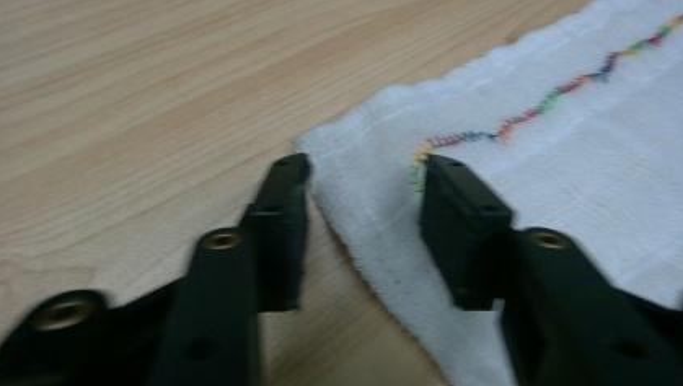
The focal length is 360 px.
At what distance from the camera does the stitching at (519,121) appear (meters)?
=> Maybe 0.134 m.
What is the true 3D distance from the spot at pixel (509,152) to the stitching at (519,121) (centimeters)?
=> That's roughly 1.6 cm.
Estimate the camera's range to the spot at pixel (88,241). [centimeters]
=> It's roughly 10.3 cm from the lens.
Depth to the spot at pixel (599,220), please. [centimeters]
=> Roughly 11.8 cm from the viewpoint.
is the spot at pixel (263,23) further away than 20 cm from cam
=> No
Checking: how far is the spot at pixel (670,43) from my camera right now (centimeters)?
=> It's about 16.0 cm away.
